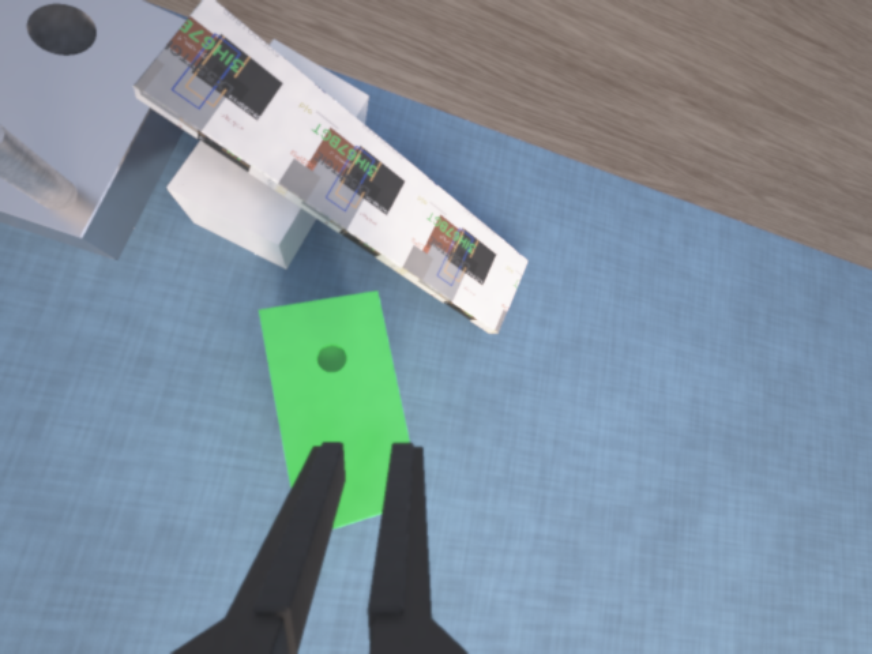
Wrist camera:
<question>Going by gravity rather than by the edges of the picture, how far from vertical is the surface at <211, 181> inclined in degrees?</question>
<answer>90</answer>
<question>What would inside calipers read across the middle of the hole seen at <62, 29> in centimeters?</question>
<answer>2.4</answer>
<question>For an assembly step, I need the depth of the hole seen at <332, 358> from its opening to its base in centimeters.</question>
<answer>0.5</answer>
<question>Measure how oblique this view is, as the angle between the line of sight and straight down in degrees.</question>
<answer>17</answer>
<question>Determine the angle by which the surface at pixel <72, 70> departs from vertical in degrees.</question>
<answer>90</answer>
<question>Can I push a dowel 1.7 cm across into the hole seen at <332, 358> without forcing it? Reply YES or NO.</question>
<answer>NO</answer>
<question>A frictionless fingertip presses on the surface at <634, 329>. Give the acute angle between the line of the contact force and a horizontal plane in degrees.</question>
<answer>90</answer>
